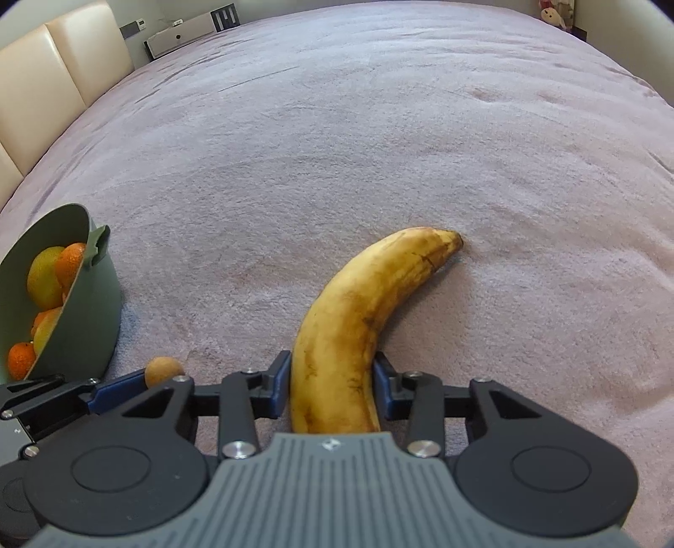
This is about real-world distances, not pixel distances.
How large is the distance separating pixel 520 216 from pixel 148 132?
22.15 inches

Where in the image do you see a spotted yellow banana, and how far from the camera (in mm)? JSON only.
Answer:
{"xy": [358, 332], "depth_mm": 130}

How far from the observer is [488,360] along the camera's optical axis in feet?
0.493

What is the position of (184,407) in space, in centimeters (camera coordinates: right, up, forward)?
(-4.0, -3.3, 7.4)

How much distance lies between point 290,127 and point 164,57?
1.424m

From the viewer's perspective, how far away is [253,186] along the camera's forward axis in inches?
10.60

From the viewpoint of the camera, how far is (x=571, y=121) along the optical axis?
258 millimetres

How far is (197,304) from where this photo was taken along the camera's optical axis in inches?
8.31

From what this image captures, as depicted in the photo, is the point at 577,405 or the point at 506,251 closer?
the point at 577,405

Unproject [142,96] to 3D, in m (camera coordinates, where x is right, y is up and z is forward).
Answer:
(-0.528, 0.522, 0.645)

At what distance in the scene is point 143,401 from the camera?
7.2 cm

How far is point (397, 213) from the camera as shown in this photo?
0.217 metres

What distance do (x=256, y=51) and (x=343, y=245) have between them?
28.08 inches

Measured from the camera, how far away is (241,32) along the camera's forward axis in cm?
91.6

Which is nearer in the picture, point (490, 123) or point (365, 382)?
point (365, 382)

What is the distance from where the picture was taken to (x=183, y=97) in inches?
19.98

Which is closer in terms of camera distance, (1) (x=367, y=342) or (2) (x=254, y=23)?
(1) (x=367, y=342)

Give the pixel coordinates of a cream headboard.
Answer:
[50, 84]

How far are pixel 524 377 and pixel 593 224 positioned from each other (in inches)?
5.67
